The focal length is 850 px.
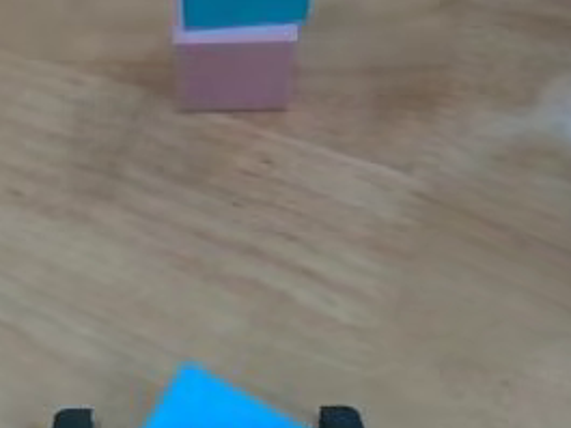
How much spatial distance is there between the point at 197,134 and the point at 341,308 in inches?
2.38

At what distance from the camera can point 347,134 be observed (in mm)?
229

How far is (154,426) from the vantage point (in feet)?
0.52

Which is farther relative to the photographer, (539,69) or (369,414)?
(539,69)

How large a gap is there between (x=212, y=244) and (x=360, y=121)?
0.05m

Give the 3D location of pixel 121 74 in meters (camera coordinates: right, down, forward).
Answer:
(-0.046, -0.039, 0.233)

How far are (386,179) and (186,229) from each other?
53 millimetres

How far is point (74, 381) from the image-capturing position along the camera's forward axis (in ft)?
0.63

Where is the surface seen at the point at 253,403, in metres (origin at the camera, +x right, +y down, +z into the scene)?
(-0.006, 0.036, 0.163)

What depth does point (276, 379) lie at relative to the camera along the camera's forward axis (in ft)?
0.65

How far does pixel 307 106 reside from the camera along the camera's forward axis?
0.23 metres

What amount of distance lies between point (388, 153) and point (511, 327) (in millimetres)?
53

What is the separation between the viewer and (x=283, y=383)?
0.20 meters

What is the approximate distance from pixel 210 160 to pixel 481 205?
6.9 cm

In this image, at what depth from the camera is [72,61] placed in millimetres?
234

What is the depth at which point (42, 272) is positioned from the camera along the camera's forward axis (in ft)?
0.67

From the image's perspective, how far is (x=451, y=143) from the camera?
230mm

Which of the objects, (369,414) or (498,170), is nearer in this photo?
(369,414)

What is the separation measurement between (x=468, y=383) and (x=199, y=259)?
0.07 meters

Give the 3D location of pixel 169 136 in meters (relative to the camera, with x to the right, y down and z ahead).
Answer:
(-0.031, -0.021, 0.225)
